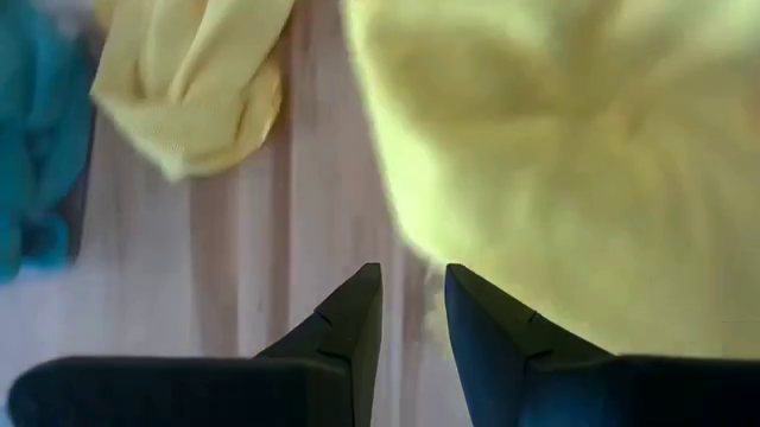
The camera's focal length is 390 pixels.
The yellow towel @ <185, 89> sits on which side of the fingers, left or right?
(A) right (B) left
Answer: (B)
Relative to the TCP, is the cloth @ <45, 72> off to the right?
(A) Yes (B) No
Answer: (B)
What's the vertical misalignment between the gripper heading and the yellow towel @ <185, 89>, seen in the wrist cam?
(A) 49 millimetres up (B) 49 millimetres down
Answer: (A)
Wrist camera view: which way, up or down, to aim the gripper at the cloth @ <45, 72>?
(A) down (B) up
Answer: (B)
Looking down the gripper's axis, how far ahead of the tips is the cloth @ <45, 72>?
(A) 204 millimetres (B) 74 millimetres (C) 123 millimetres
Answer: (A)
